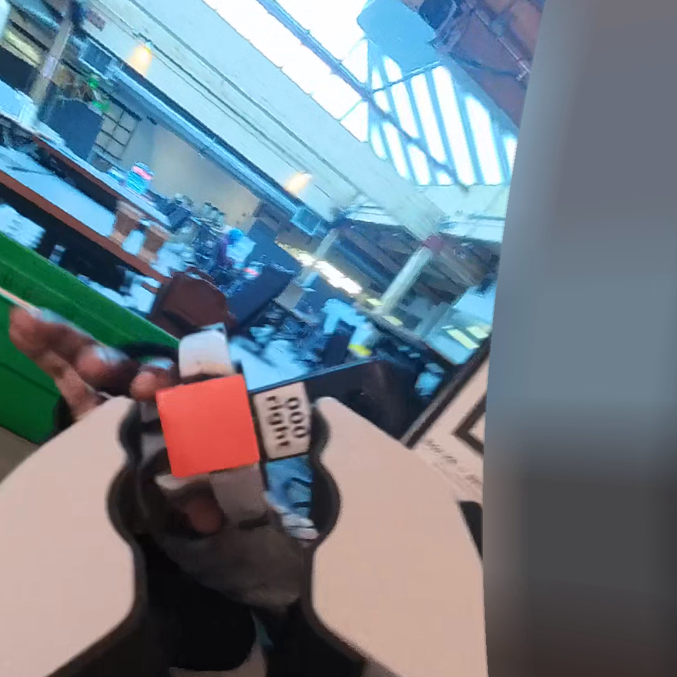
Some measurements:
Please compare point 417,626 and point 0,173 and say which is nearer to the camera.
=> point 417,626
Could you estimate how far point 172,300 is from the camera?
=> 206.7 centimetres
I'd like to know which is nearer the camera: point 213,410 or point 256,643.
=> point 213,410
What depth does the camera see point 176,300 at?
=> 207.2 centimetres
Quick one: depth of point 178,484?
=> 18.3 centimetres
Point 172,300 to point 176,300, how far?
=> 1.6 centimetres
